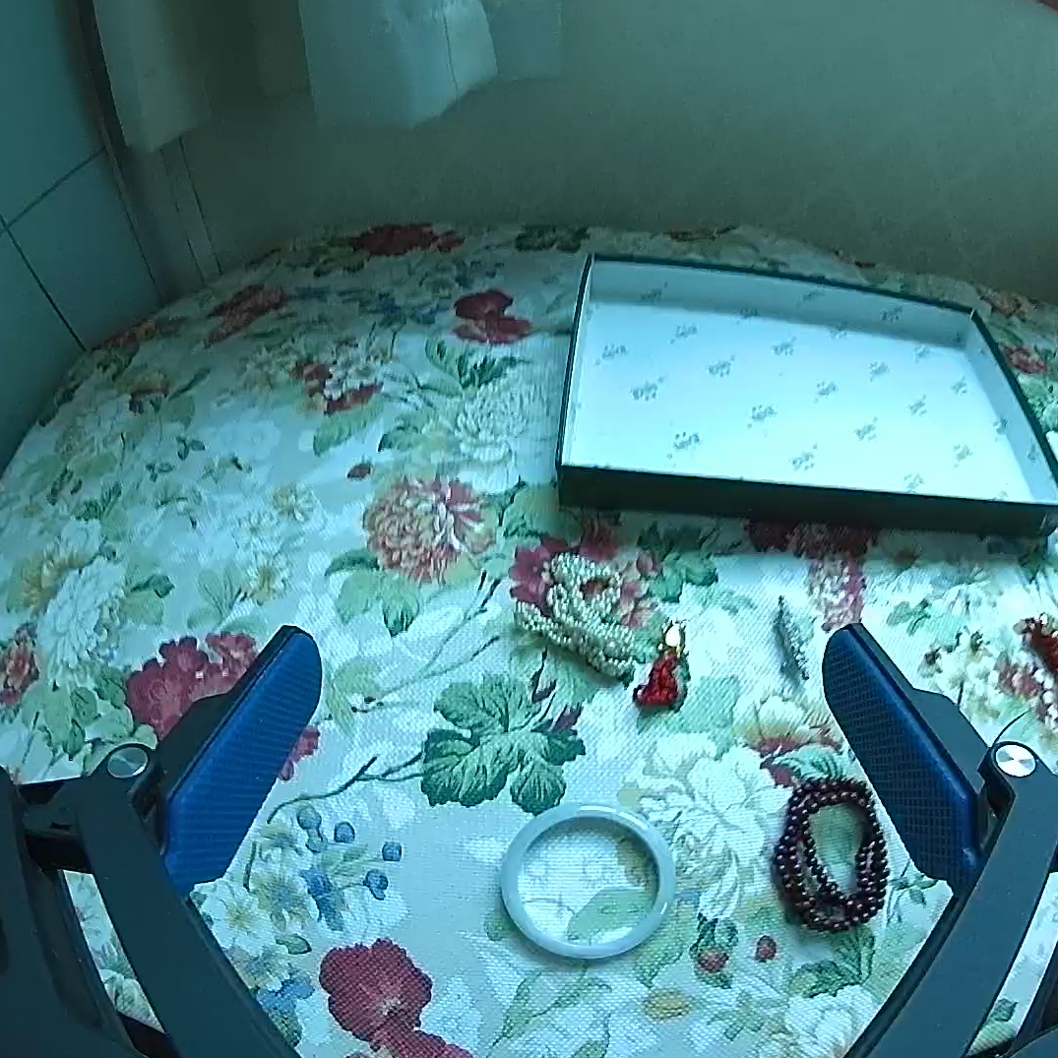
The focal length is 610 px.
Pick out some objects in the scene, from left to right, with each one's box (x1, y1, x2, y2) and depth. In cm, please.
white jade bangle: [501, 804, 676, 961], 21.1 cm
pearl bead necklace: [514, 552, 646, 680], 29.3 cm
red pendant: [632, 624, 688, 711], 25.7 cm
dark red bead bracelet: [773, 778, 889, 932], 19.5 cm

